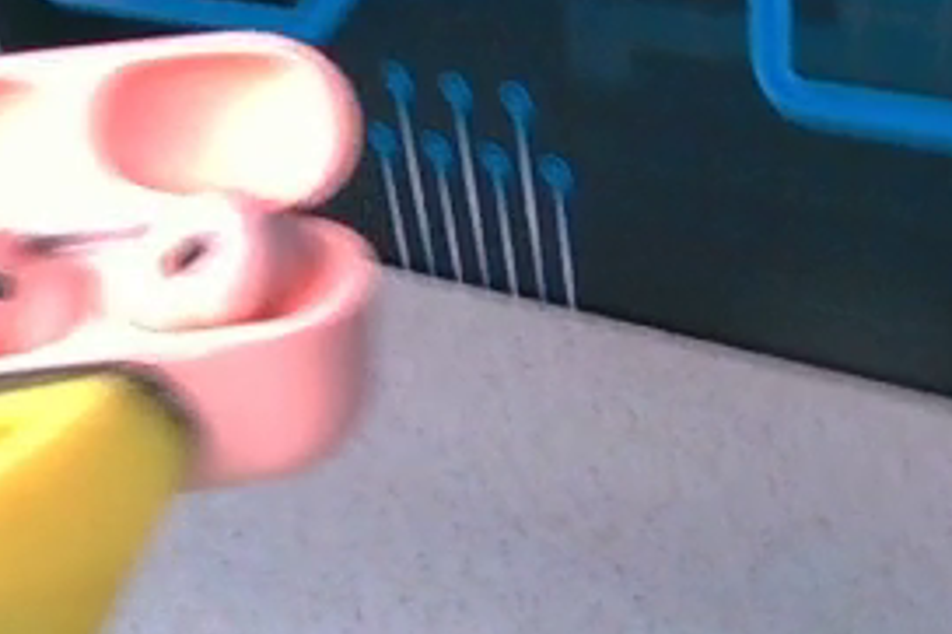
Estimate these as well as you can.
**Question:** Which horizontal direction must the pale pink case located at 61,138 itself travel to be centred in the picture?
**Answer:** Right

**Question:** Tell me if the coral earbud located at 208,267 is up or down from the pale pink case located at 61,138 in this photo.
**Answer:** Down

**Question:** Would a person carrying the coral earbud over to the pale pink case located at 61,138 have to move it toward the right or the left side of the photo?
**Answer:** Left

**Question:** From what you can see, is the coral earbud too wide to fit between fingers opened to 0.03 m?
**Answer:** No

